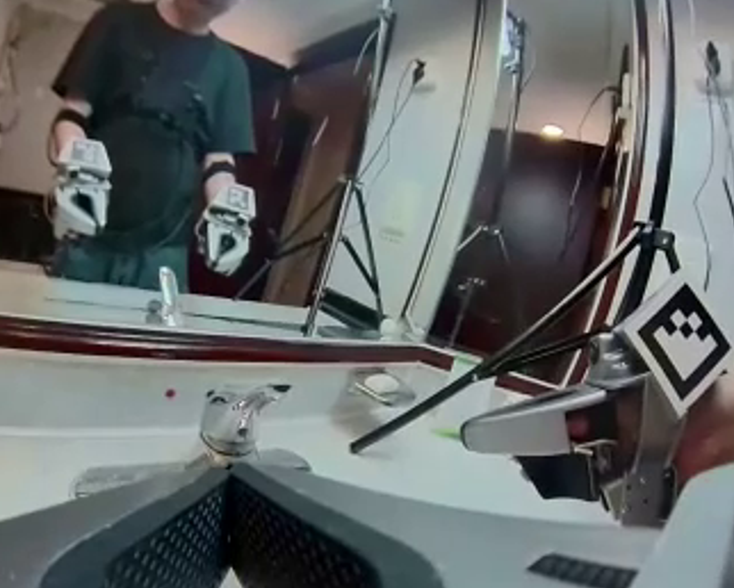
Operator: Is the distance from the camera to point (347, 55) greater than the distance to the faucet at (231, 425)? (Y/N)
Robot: Y
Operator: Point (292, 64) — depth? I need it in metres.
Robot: ~1.65 m
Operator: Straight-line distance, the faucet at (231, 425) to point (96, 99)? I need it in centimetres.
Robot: ~83 cm
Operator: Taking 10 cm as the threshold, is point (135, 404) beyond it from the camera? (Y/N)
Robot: Y
